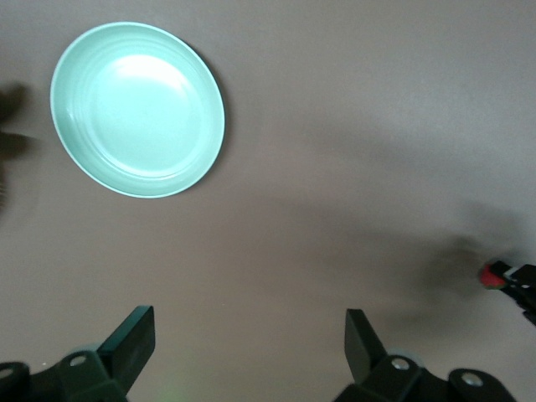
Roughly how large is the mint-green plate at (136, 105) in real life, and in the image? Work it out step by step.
True size: about 19.7 cm
Opposite edges: (137, 23), (137, 196)
Apparent size = 196 - 23 = 173 px
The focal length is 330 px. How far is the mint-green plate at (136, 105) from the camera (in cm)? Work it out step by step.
Distance from the camera = focal length * true size / apparent size = 330 * 19.7 / 173 = 37.6 cm
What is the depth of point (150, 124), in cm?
39.8
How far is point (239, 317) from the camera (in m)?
0.513
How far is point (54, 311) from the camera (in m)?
0.499
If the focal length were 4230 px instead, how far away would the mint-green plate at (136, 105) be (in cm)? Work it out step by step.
Distance from the camera = focal length * true size / apparent size = 4230 * 19.7 / 173 = 481.7 cm
